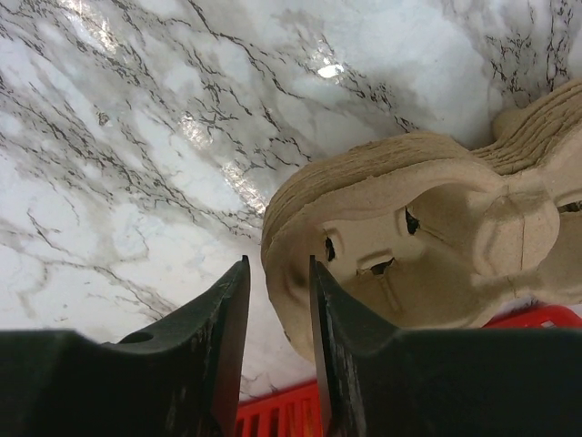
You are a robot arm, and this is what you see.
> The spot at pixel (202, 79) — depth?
Roughly 17.2 centimeters
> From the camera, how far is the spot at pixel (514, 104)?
Roughly 18.9 centimeters
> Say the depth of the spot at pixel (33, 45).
Roughly 15.9 centimeters
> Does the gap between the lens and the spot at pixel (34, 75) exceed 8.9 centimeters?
Yep
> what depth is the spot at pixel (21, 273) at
Roughly 22.8 centimeters
